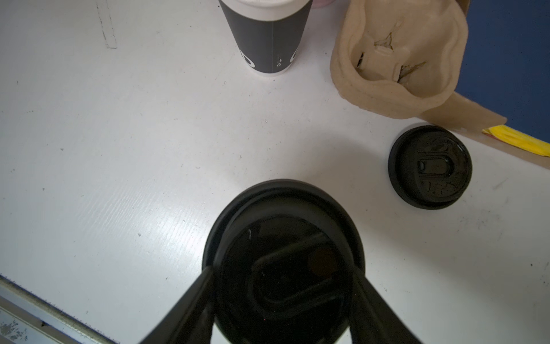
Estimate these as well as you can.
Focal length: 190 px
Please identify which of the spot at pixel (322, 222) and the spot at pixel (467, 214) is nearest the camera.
The spot at pixel (322, 222) sits closer.
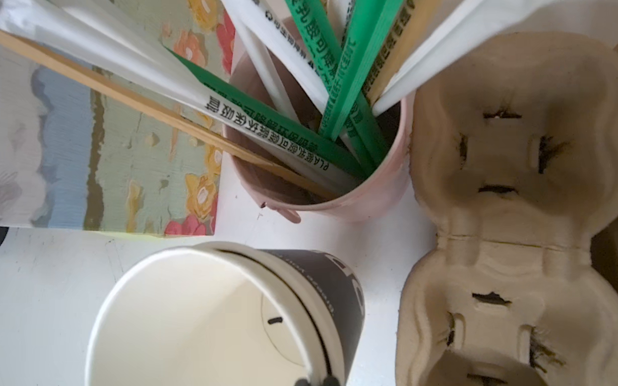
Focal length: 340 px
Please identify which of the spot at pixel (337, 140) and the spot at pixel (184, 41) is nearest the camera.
The spot at pixel (337, 140) sits closer.
